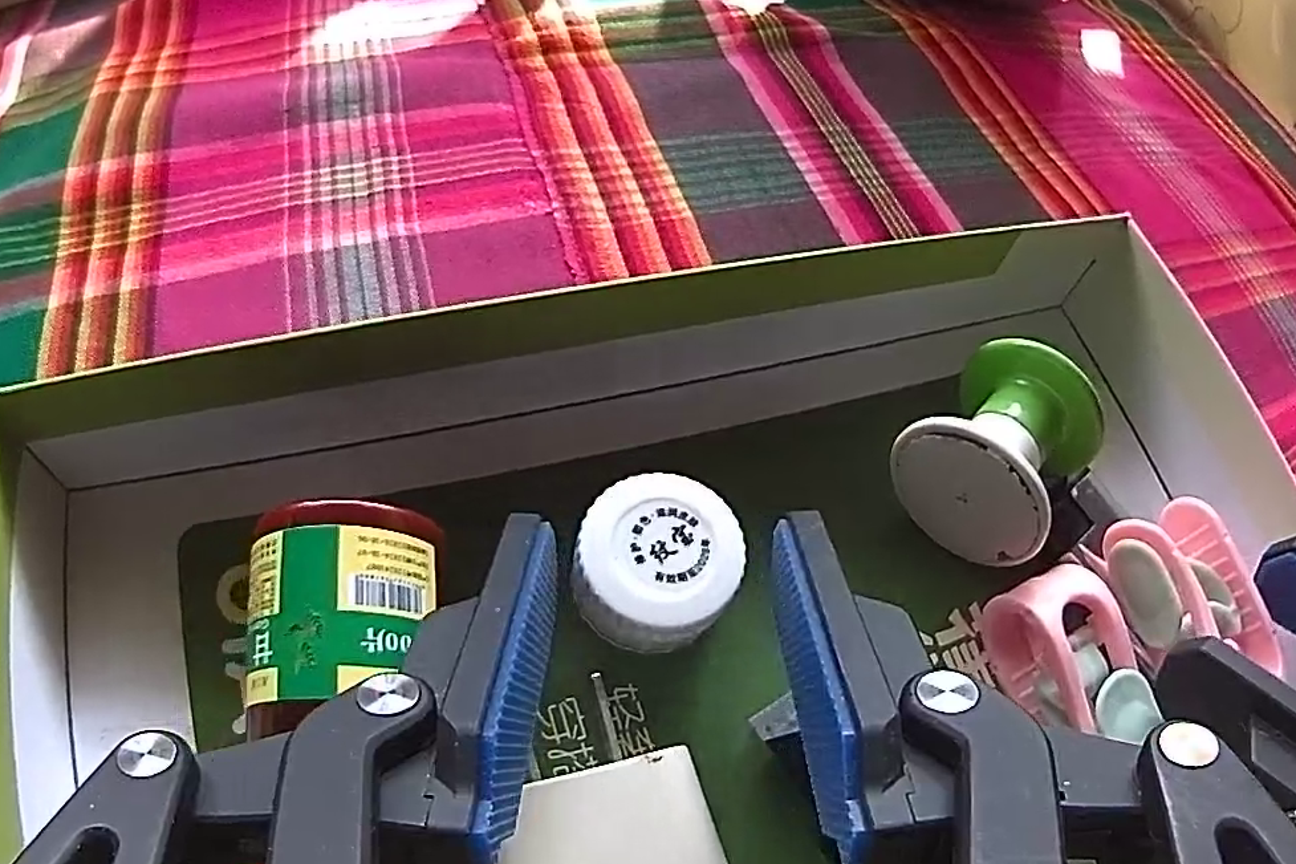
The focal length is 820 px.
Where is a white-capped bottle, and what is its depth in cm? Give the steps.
Position in the image: (661, 556)
Edges: (650, 653), (670, 473)
Size in pixels = √((670 - 650)² + (653 - 473)²) = 181 px
Real size ≈ 2.9 cm
Depth = focal length × real size / size in pixels = 820 × 2.9 / 181 = 13.1 cm
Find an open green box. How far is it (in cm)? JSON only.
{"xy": [11, 487], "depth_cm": 10.6}
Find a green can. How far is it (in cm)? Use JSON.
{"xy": [342, 607], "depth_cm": 10.0}
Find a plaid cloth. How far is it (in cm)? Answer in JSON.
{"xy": [395, 116], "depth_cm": 20.6}
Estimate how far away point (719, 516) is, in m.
0.129
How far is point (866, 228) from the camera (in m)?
0.207
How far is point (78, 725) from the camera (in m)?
0.103
